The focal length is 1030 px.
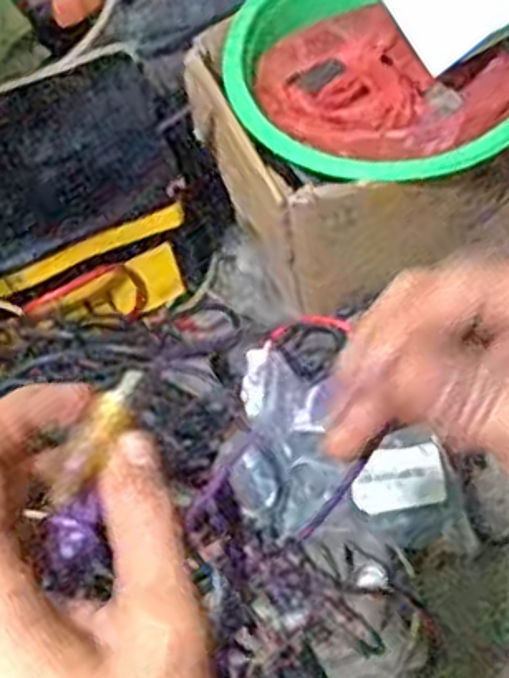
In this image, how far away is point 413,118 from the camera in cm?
83.9

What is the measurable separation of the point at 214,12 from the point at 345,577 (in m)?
0.505

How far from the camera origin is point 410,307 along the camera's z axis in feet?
0.849

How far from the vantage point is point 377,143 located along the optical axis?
79.6 centimetres

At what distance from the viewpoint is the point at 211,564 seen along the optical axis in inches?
32.06

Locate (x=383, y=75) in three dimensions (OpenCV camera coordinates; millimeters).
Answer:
(107, -219, 841)

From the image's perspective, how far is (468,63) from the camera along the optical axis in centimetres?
86.1

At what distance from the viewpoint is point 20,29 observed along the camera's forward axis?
0.847 metres

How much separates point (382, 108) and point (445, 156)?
79 mm

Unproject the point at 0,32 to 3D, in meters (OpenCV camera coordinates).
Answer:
(-0.205, -0.249, 0.839)

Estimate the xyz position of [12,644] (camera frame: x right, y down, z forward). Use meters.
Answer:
(-0.057, 0.072, 0.252)

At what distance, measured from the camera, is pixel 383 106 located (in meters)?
0.837

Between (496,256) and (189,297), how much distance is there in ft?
0.971

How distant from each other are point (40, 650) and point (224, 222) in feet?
2.520

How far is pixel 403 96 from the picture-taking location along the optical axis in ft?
2.776

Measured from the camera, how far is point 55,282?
898mm

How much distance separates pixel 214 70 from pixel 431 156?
0.213 m

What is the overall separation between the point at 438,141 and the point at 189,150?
271 mm
